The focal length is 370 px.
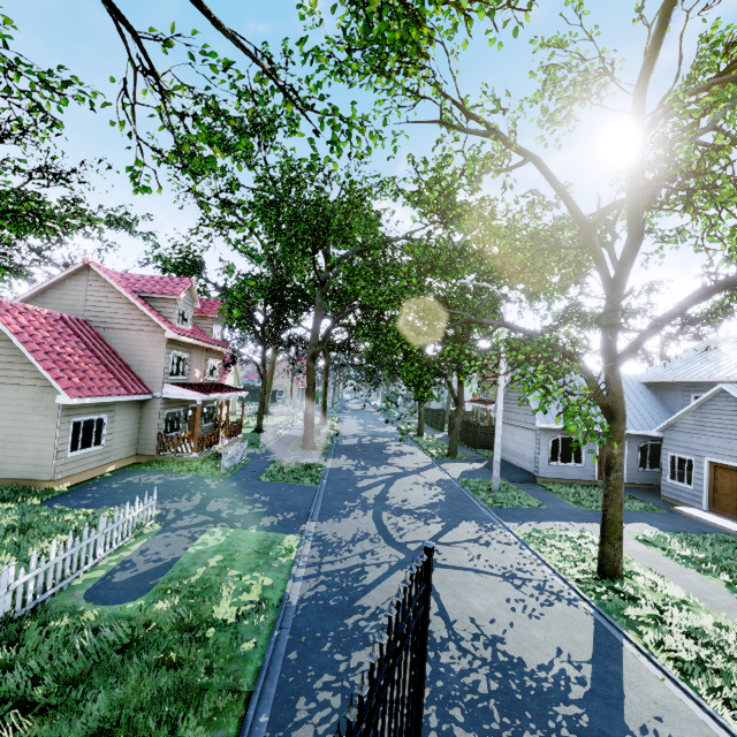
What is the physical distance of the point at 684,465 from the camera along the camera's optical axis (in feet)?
55.4

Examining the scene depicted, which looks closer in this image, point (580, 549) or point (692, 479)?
point (580, 549)

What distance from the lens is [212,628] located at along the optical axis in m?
6.85

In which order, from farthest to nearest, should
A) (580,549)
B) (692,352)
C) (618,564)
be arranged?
(692,352), (580,549), (618,564)

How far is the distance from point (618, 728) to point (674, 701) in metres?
1.43

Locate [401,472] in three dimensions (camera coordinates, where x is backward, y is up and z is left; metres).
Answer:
(-20.64, -5.84, -1.84)

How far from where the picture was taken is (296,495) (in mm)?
15008

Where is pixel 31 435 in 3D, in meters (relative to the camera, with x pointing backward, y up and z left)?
(-12.85, -2.35, 11.75)

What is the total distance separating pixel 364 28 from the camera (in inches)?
260

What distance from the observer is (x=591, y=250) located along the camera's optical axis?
958cm

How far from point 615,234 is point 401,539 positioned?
11.1 meters

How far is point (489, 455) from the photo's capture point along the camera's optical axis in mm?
27062

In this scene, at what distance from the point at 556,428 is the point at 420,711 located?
1869cm

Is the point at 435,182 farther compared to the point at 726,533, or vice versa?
the point at 435,182

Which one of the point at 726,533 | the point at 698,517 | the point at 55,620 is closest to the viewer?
the point at 55,620

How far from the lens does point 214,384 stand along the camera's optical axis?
24.1 metres

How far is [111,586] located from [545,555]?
11377 millimetres

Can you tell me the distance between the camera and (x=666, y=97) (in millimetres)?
8758

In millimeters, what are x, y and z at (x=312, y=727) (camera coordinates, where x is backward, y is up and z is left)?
(-5051, -4917, 766)

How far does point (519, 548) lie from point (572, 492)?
7959mm

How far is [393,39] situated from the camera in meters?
7.03

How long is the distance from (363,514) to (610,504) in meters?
7.81

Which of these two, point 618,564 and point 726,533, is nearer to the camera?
point 618,564
